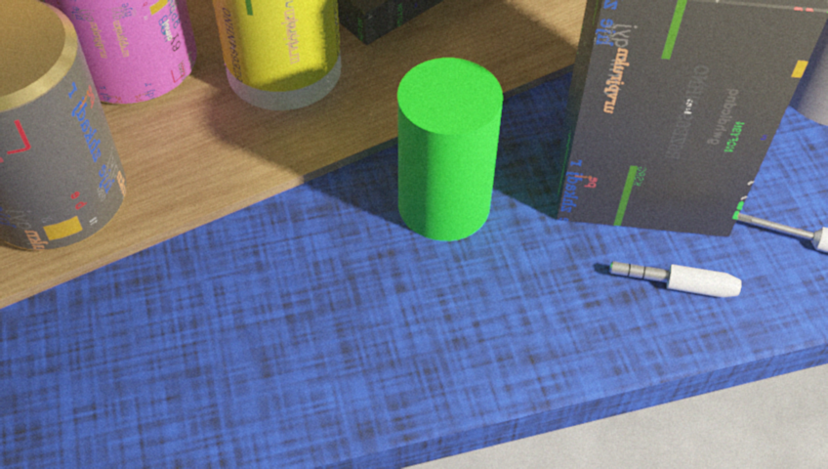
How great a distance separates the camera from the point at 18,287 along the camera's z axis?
50.7cm

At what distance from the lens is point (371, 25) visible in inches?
23.62

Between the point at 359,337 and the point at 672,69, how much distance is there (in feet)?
0.637

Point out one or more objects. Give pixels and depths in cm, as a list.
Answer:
- cylinder (447, 147): 47.4 cm

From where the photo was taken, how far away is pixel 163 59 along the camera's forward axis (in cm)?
56.1

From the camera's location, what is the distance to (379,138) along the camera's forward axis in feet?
1.862

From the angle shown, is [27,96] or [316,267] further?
[316,267]

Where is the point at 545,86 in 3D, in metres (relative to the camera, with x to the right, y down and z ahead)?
(0.078, -0.088, 0.601)

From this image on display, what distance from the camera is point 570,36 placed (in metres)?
0.617

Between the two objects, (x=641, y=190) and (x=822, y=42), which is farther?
(x=822, y=42)

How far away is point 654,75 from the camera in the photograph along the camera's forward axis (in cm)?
45.0

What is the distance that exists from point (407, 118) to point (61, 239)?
188 mm

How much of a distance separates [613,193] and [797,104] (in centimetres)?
14.9

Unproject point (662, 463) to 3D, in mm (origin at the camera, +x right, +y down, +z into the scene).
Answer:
(278, 256, 1135)

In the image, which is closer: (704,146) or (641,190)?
(704,146)

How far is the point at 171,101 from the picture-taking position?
0.582 metres

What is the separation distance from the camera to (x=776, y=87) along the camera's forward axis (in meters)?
0.447

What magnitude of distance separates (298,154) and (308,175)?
0.014m
